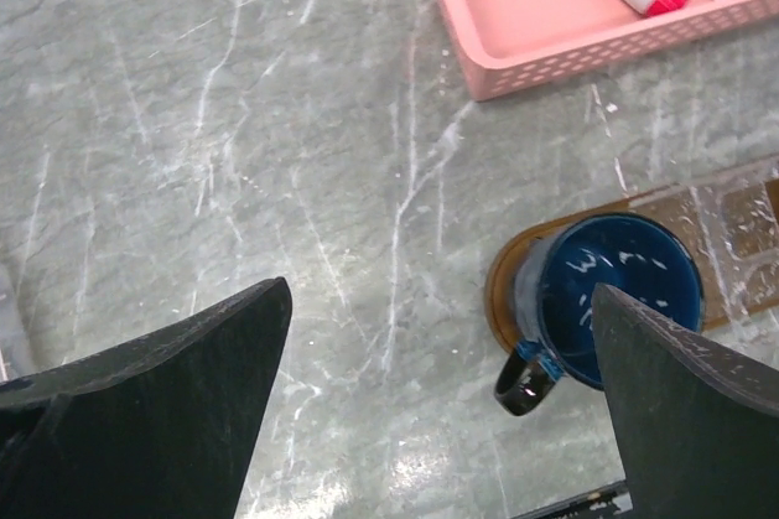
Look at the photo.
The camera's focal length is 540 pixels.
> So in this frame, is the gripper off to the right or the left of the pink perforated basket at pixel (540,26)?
left
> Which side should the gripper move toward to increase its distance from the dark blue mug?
left
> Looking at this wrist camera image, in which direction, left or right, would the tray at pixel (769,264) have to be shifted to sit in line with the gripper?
left
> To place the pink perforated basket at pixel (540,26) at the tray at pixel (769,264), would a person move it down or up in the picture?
down
